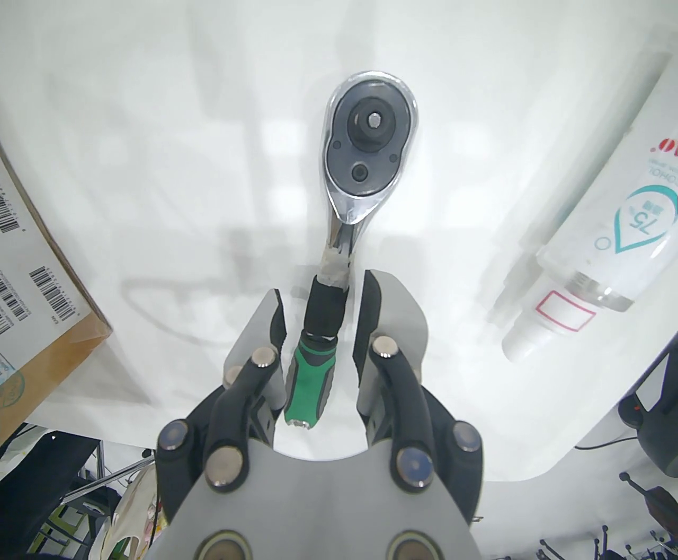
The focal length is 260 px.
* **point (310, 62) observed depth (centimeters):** 9.2
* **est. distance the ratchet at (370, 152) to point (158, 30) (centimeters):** 9.5
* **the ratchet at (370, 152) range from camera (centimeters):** 9.7
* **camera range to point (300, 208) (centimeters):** 12.3
